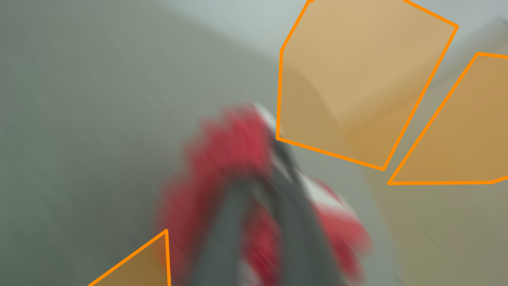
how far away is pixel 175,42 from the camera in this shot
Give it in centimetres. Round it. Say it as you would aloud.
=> thirty-five centimetres
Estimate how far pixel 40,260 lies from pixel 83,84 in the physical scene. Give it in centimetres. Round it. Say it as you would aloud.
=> thirteen centimetres
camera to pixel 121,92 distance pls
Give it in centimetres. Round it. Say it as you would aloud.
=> twenty-three centimetres
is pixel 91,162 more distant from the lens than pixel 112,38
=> no
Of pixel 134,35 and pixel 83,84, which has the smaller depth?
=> pixel 83,84
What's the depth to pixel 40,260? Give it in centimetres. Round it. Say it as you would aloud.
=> fourteen centimetres
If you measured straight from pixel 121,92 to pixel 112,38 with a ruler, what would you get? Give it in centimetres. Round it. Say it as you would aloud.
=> seven centimetres
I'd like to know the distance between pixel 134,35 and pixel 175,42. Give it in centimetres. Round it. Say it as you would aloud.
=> six centimetres
